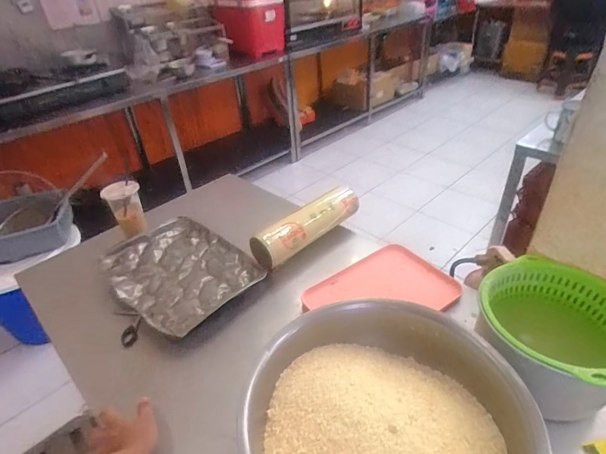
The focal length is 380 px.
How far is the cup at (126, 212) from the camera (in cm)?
103.4
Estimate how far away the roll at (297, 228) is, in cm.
98.6
